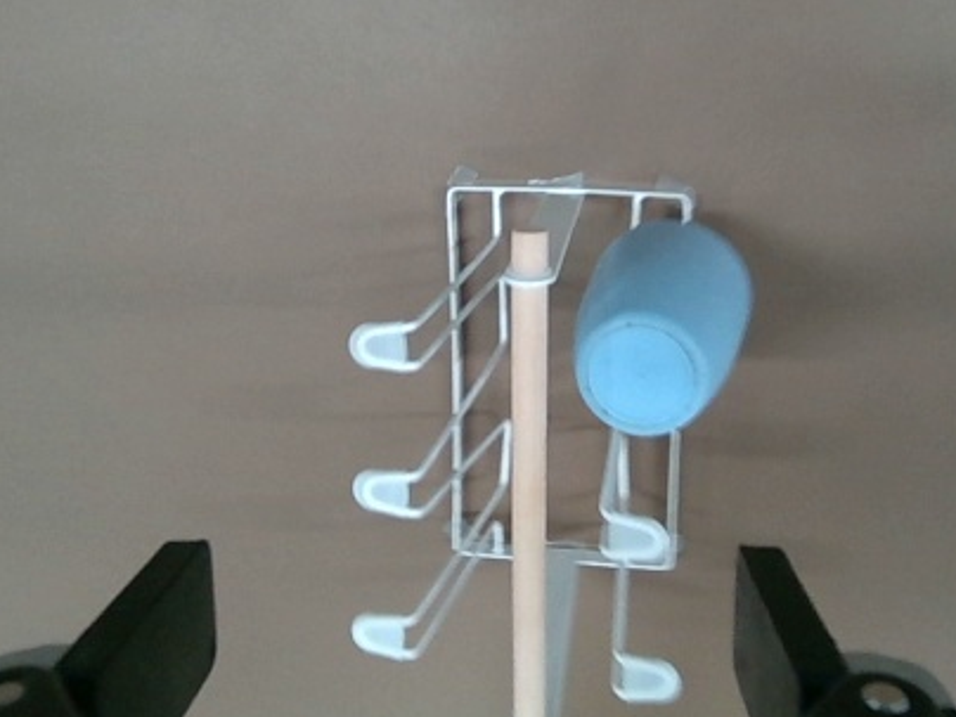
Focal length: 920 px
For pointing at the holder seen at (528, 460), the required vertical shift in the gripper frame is down.
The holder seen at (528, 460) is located 19 centimeters from the end effector's fingertips.
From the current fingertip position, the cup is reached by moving 6 centimeters to the right, 2 centimeters up and 19 centimeters forward.
